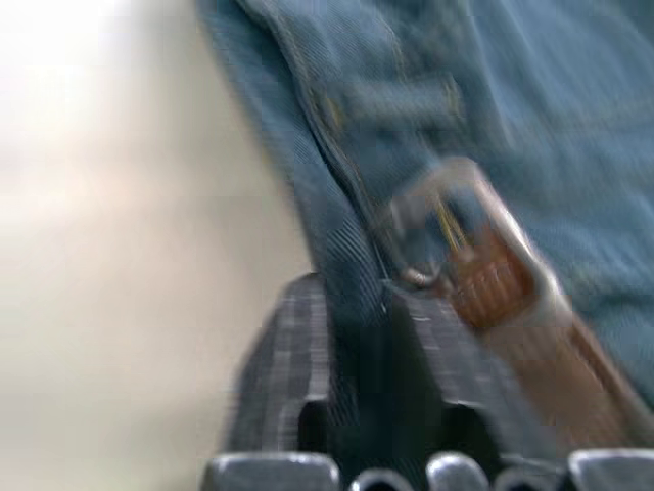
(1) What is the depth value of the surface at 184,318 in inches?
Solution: 3.8 inches
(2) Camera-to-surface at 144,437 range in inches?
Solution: 3.3 inches
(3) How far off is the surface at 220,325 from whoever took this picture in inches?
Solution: 3.9 inches
